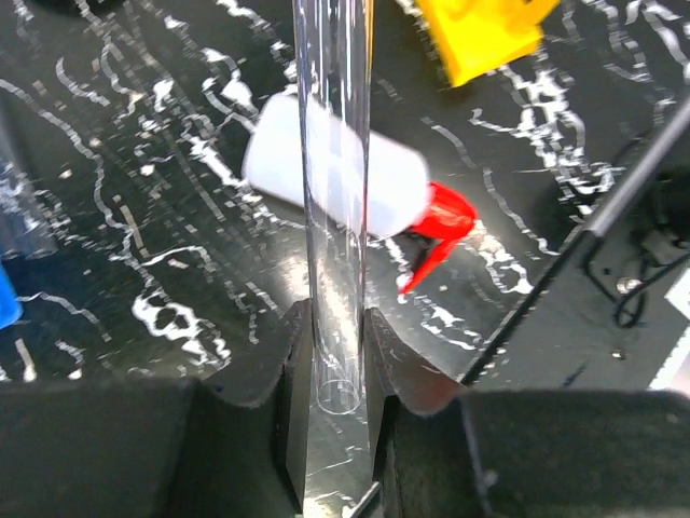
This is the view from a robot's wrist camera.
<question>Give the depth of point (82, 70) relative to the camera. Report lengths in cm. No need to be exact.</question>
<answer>27 cm.</answer>
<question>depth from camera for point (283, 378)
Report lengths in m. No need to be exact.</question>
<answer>0.08 m.</answer>
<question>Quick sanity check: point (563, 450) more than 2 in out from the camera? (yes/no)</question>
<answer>No.</answer>
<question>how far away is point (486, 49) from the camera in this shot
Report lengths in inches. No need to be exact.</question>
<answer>12 in.</answer>
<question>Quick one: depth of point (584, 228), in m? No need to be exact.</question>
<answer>0.33 m.</answer>
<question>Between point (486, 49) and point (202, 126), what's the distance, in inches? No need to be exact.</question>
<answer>8 in.</answer>
